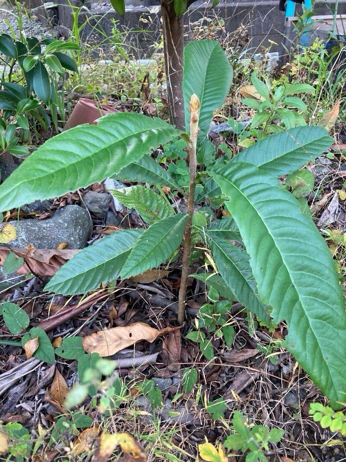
> Longest visible extent of the yellow leaf located at (x=121, y=338)? (in cm)
16.3 centimetres
> Out of the hairy stem located at (x=190, y=205) and the yellow leaf located at (x=121, y=338), which one is the farther away?
the yellow leaf
> Width of the large green leaf located at (x=205, y=80) please. (in cm)
6.9 centimetres
> Need depth of the gray rock located at (x=55, y=230) from the camera. (in cm)
95.6 centimetres
> The hairy stem located at (x=190, y=205) — how long is it? (in cm)
30.3 centimetres
